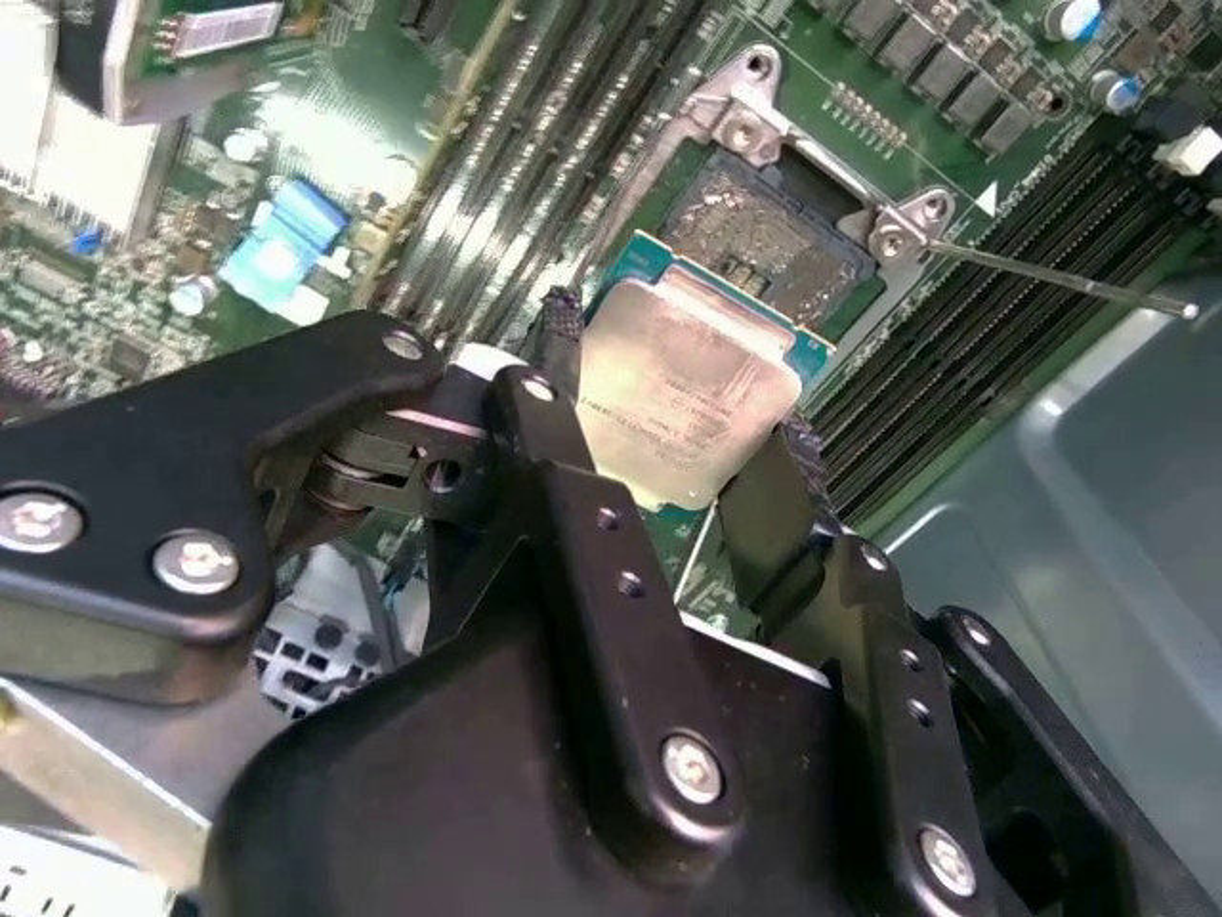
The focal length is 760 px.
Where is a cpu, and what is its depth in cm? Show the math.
Position in the image: (699, 371)
Endpoints: (582, 331), (763, 440)
Span in the image = √((763 - 582)² + (440 - 331)²) = 211 px
True span ≈ 4.2 cm
Distance = focal length · true span / span in the image = 760 · 4.2 / 211 = 15.1 cm
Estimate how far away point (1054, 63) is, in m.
0.166
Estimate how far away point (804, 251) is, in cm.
19.1
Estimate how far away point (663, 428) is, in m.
0.148
